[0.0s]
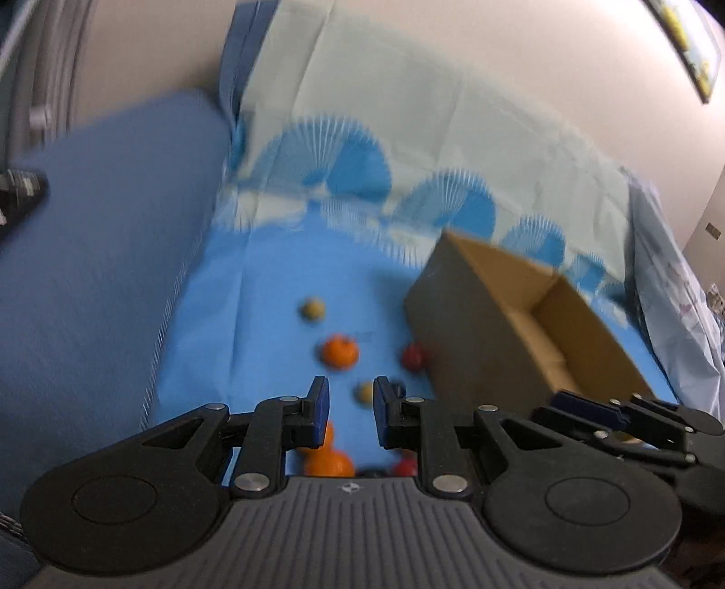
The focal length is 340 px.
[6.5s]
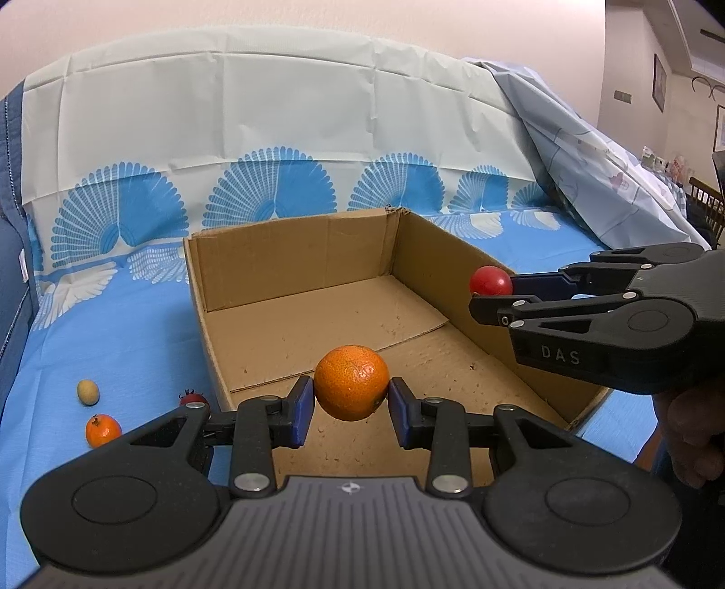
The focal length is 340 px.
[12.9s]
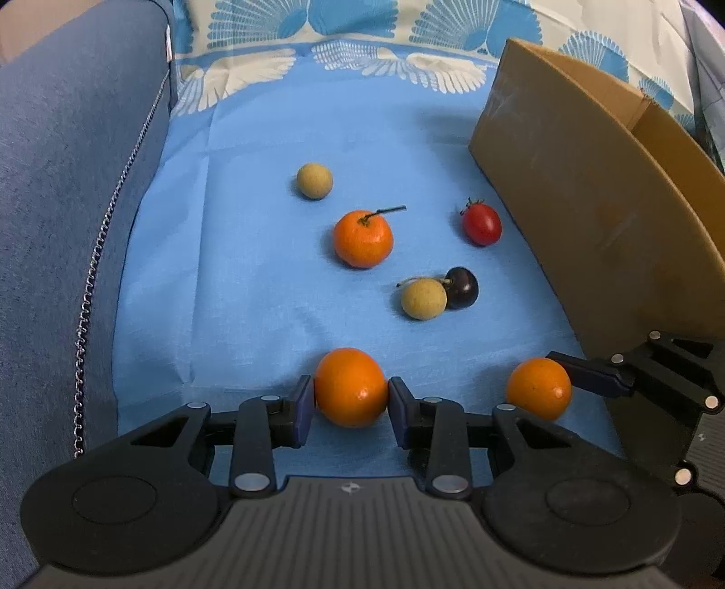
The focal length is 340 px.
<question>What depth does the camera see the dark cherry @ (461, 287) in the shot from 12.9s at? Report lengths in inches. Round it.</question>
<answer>8</answer>
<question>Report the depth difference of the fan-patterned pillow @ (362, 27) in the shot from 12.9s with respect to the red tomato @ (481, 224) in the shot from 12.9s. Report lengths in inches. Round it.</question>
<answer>5</answer>
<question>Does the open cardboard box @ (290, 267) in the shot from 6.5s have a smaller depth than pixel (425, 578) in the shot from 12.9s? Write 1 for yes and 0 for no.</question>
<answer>0</answer>
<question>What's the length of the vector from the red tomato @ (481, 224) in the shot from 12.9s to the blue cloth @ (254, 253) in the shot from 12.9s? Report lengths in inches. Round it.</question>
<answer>7</answer>
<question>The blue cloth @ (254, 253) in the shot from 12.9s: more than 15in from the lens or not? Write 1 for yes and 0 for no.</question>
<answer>0</answer>
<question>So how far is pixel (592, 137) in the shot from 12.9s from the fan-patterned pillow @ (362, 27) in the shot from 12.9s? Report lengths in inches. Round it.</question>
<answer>15</answer>
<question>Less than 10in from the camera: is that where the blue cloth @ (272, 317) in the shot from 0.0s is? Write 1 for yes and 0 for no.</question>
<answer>0</answer>
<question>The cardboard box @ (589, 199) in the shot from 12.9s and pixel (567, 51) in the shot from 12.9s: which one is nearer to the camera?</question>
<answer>cardboard box @ (589, 199) in the shot from 12.9s</answer>
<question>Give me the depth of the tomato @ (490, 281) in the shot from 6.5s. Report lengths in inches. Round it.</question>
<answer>8</answer>
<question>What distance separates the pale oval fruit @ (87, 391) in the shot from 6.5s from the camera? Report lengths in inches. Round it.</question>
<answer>10</answer>
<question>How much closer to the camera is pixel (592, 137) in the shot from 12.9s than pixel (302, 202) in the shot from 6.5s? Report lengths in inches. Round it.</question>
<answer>19</answer>
